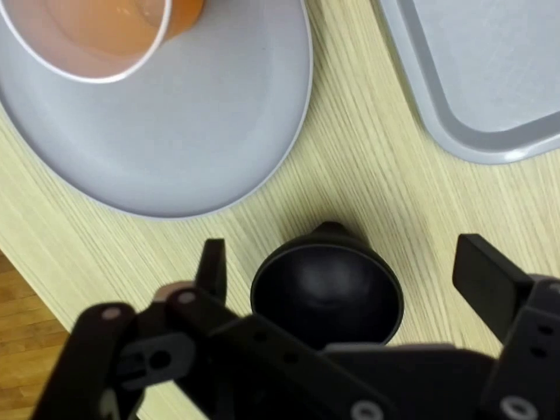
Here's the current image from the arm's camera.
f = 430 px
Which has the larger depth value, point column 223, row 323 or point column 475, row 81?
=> Point column 475, row 81.
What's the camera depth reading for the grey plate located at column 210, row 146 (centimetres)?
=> Roughly 36 cm.
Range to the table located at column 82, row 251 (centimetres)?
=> Roughly 43 cm.
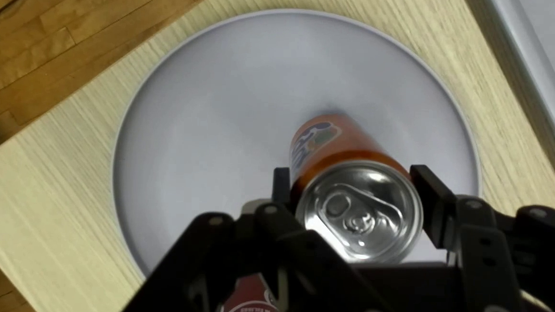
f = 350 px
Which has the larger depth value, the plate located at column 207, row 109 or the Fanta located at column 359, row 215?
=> The plate.
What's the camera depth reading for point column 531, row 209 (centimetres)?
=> Roughly 12 cm.
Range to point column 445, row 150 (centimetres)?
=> Roughly 24 cm.
